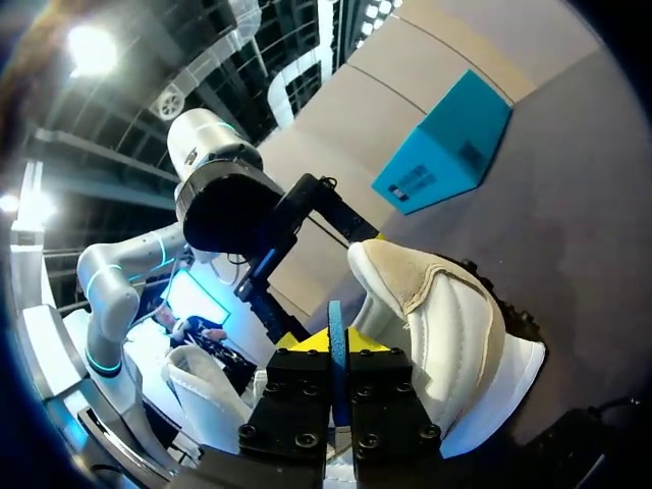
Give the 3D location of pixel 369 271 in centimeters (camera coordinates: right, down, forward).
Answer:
(1.3, 0.9, 9.7)

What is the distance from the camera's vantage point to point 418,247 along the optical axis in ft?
1.24

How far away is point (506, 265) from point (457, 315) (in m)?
0.13

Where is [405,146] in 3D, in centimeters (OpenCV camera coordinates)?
(11.9, -19.1, 34.6)

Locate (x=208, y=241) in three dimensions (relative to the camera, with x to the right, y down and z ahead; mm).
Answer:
(-99, -7, 139)

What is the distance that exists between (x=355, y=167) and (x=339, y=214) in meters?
1.74

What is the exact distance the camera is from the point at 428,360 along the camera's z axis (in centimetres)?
7.4

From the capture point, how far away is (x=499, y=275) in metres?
0.15

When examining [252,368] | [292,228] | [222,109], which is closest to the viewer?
[292,228]

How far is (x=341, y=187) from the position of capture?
1.70m

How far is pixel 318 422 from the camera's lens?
2.06 inches

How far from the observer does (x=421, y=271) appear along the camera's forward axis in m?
0.09

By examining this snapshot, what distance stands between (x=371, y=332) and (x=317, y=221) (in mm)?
1537

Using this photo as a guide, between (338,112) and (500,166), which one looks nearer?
(500,166)

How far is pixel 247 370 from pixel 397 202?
5.005 feet

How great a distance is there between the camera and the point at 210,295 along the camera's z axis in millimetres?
1665

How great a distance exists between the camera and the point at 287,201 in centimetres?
16.2

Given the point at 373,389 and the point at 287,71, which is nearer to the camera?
the point at 373,389

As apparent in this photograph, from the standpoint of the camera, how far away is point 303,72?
4.13 metres

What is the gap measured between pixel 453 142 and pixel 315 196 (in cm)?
27.7

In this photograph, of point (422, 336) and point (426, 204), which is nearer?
point (422, 336)

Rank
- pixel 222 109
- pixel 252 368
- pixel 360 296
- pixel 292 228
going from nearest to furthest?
pixel 292 228 < pixel 360 296 < pixel 252 368 < pixel 222 109

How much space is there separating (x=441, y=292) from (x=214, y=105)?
5.77m
